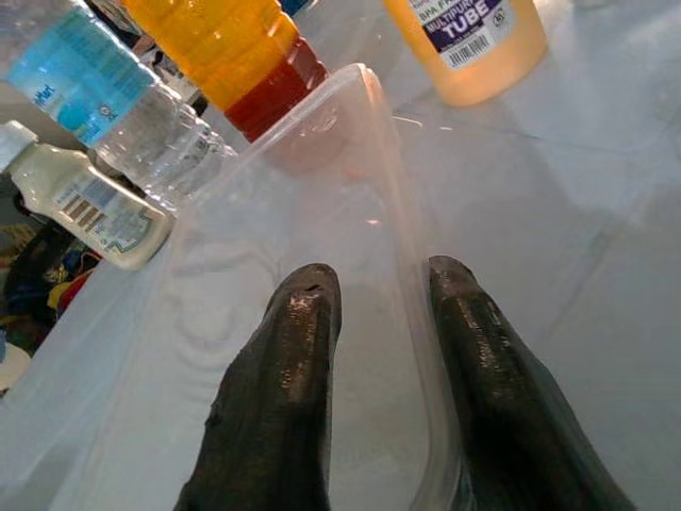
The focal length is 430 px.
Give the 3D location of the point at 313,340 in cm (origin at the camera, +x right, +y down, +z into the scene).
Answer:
(-0.4, 1.4, 6.9)

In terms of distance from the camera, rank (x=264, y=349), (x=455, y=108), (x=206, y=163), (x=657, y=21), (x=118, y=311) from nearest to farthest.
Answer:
(x=264, y=349) → (x=657, y=21) → (x=455, y=108) → (x=206, y=163) → (x=118, y=311)

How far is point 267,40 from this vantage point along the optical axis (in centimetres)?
22.5

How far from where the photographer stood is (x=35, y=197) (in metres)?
0.324

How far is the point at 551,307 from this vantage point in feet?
0.345

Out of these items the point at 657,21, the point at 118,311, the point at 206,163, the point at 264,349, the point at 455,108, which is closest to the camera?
the point at 264,349

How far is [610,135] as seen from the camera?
12.7 centimetres

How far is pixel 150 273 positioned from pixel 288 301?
1.029 ft

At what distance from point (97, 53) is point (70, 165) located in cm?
13.0

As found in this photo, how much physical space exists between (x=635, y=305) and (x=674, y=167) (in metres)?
0.041

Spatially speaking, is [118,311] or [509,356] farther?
[118,311]

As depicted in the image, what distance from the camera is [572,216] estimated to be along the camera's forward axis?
0.392 feet

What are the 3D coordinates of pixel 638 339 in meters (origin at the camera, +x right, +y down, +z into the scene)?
(0.062, 0.018, 0.089)

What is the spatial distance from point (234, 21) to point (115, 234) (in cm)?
21.4

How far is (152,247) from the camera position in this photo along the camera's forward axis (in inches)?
14.61

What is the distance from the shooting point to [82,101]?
0.246m

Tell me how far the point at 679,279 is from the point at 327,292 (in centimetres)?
7.6

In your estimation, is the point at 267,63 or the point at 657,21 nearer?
the point at 657,21

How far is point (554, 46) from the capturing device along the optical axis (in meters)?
0.170

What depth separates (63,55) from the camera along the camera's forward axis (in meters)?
0.236

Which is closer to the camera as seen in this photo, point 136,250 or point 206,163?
point 206,163

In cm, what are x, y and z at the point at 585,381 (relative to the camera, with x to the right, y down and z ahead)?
(5.0, 2.6, 8.7)

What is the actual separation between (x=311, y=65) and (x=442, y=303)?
197mm
